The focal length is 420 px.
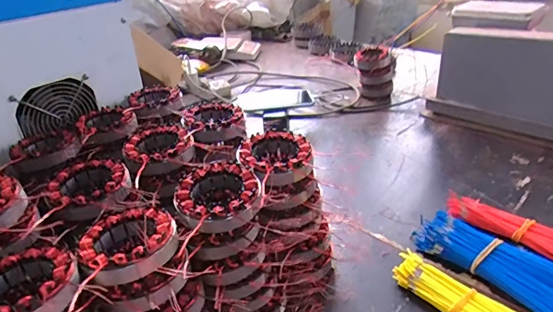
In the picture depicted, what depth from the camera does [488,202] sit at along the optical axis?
2.219 ft

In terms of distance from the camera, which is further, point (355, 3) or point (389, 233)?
point (355, 3)

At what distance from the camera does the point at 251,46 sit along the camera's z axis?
1520mm

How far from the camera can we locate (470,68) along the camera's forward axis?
939mm

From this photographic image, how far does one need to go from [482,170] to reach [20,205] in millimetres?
723

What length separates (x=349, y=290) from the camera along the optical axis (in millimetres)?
542

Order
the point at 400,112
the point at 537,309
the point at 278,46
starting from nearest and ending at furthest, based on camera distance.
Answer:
the point at 537,309
the point at 400,112
the point at 278,46

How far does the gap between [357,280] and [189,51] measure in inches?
46.44

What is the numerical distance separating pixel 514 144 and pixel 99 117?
762 millimetres

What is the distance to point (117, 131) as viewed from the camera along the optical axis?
1.943ft

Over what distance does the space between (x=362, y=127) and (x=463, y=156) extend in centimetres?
22.7

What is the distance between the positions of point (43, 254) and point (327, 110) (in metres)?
0.781

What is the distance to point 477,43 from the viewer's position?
0.870m

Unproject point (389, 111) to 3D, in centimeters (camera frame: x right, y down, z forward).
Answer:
(27.7, -10.9, 103.0)

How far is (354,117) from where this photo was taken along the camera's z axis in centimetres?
100.6

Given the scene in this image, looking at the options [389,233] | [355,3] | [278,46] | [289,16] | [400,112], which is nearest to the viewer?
[389,233]

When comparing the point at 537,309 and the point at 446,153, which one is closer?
the point at 537,309

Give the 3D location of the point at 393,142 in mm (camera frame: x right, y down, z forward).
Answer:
(248, -29, 890)

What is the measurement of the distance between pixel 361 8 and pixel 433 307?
6.978 ft

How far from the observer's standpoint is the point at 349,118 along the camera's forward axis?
100.1cm

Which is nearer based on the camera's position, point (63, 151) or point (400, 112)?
point (63, 151)

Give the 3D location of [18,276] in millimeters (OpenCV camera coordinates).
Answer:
(-225, 105, 365)

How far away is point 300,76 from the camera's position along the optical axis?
50.70 inches
